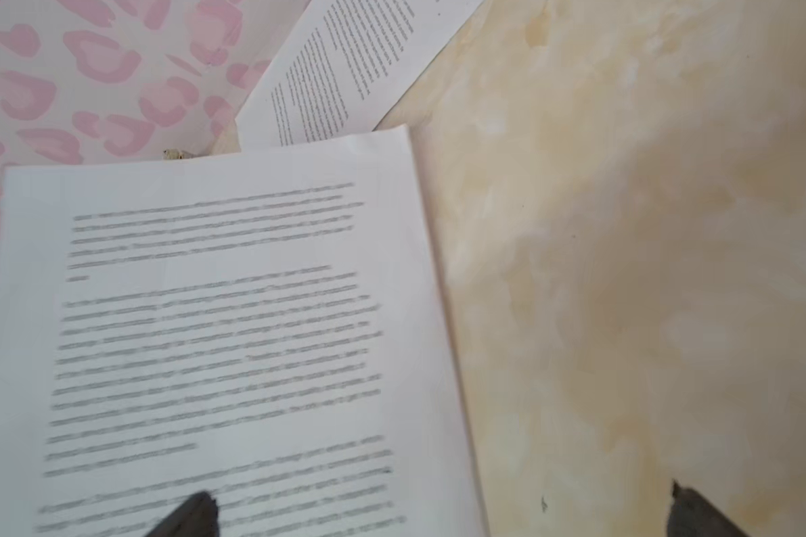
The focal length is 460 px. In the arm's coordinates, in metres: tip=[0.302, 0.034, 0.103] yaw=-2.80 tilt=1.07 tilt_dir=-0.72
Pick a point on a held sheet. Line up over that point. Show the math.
Held sheet: at (228, 343)
Where the gripper would land: (614, 496)
Error right in the image: about -0.156 m
Error up in the image: about 0.063 m
Image right, in the arm's axes = (cos(yaw), sin(yaw)) = (cos(-2.80), sin(-2.80)) = (-0.942, -0.335)
Image up, in the arm's axes = (-sin(yaw), cos(yaw)) = (0.335, -0.942)
Move = error right * image right + error up * image up = -0.156 * (-0.942, -0.335) + 0.063 * (0.335, -0.942) = (0.168, -0.007) m
New position = tip + move = (0.302, 0.034) + (0.168, -0.007) = (0.470, 0.027) m
Distance to move = sqrt(0.168^2 + (-0.007)^2) = 0.168 m
Lined up before the move (within 0.02 m)? 0.168 >= 0.02, so no
